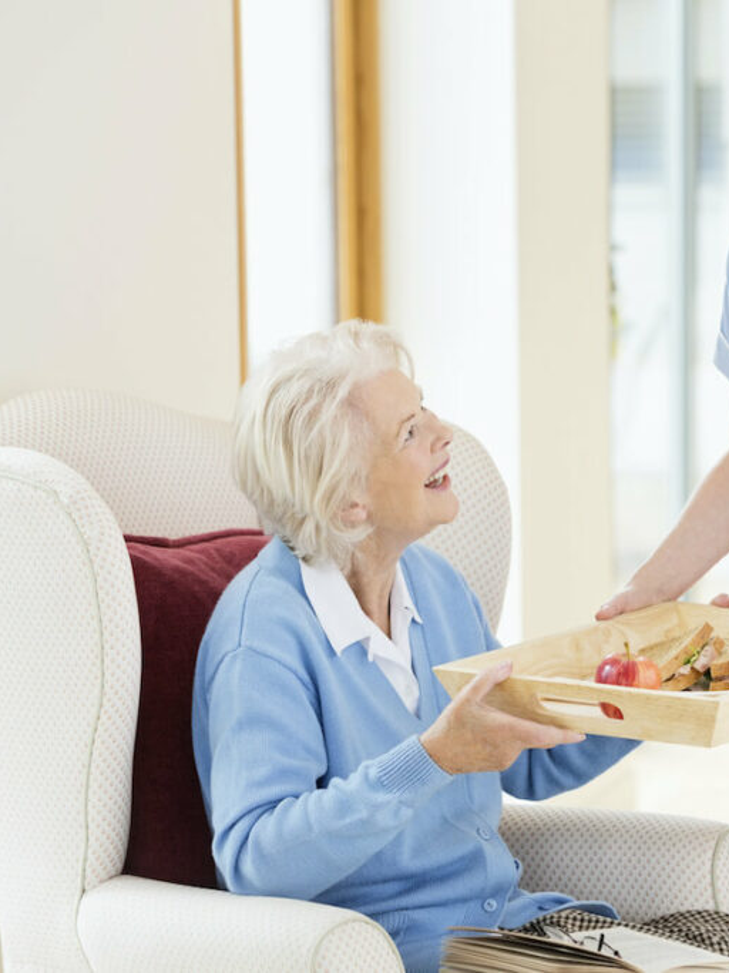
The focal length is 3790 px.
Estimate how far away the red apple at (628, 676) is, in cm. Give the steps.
Edges: (600, 710), (655, 663)
Physical span ≈ 7.8 cm
Apparent span = √((655 − 600)² + (710 − 663)²) = 72 px
Depth = focal length × physical span ÷ apparent span = 3790 × 7.8 ÷ 72 = 410.6 cm
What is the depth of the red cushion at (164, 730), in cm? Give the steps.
Edges: (204, 533), (199, 888)
Physical span ≈ 38.8 cm
Apparent span = √((204 − 199)² + (888 − 533)²) = 355 px
Depth = focal length × physical span ÷ apparent span = 3790 × 38.8 ÷ 355 = 414.2 cm
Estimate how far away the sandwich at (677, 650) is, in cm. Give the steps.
Edges: (653, 664), (713, 628)
Physical span ≈ 7.7 cm
Apparent span = √((713 − 653)² + (664 − 628)²) = 70 px
Depth = focal length × physical span ÷ apparent span = 3790 × 7.7 ÷ 70 = 416.9 cm
